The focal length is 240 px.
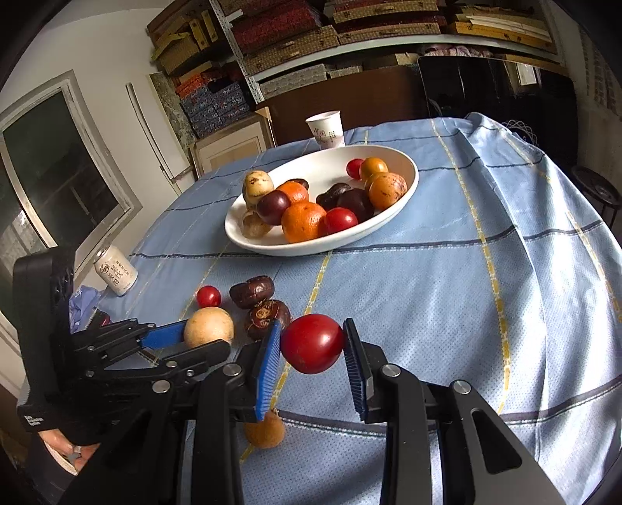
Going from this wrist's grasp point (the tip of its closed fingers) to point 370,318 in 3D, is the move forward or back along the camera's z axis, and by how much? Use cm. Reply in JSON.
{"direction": "forward", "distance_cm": 5.0}

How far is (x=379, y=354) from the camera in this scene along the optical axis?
0.301 feet

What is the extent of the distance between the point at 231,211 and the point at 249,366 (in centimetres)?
28.3

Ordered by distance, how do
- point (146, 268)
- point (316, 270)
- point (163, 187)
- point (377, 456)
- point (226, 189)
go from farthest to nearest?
1. point (163, 187)
2. point (226, 189)
3. point (146, 268)
4. point (316, 270)
5. point (377, 456)

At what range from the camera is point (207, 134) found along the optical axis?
1.40m

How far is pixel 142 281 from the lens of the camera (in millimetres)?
356

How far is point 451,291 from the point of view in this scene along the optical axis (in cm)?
16.8

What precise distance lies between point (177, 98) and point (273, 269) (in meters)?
1.83

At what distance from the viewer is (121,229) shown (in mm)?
1065

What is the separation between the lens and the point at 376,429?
0.12m

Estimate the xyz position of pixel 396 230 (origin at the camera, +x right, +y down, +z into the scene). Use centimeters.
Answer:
(8.7, -3.6, 23.6)

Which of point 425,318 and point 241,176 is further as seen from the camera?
point 241,176

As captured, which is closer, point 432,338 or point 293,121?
point 432,338

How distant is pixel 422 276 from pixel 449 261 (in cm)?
3.1

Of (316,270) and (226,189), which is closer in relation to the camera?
(316,270)

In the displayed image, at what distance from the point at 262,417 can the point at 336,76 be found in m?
1.41

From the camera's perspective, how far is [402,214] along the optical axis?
0.25 meters

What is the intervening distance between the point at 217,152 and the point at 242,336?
1509 mm

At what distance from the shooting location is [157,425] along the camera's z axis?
4.7cm

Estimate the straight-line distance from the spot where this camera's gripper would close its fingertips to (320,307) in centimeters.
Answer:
7.3

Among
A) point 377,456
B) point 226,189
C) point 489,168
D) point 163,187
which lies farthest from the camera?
point 163,187

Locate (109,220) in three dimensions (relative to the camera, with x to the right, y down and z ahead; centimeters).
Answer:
(-123.0, -27.1, 104.5)

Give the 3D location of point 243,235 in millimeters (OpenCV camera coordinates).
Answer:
(-84, -36, 283)

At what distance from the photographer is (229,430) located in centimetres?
5.1

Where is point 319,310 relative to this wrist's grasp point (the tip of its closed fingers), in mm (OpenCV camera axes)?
(4, 2, 71)

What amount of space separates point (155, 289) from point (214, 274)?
13.1 centimetres

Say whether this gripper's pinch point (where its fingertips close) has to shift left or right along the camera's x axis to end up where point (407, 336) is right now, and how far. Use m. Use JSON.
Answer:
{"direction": "right", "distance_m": 0.066}
